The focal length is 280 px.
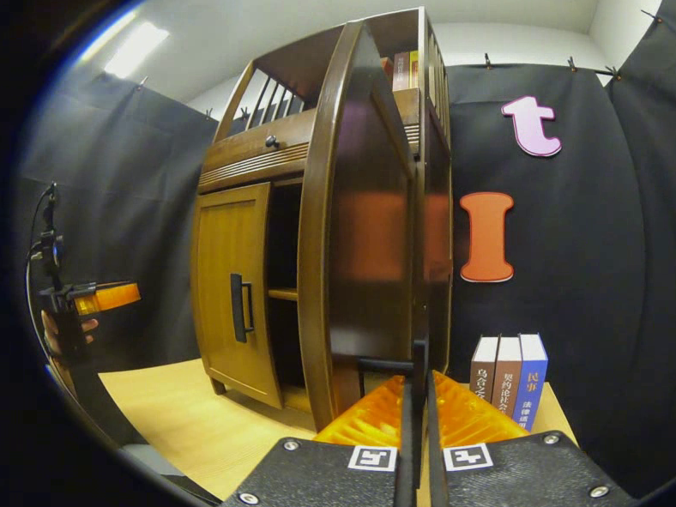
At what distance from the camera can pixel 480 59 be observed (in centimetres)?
79.1

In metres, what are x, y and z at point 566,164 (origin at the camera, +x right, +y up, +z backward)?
(0.719, 0.337, -0.610)

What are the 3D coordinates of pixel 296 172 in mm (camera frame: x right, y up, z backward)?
(-83, 166, -487)

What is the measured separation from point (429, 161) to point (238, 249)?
1.380 feet

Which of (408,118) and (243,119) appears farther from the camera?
(243,119)

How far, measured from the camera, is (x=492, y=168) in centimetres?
74.2

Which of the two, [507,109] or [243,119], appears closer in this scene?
[507,109]

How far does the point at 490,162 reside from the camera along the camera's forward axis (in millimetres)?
746

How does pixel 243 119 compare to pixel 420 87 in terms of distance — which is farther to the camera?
pixel 243 119

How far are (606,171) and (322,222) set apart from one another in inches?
38.97

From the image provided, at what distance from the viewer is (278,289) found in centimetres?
52.8

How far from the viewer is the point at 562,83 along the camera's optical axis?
0.59m

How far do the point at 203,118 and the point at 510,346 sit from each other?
75.05 inches

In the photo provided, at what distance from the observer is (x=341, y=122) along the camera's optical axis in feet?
0.45

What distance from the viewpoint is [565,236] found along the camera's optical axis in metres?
0.62

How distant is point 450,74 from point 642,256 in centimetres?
107.9

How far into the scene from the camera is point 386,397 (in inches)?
4.27
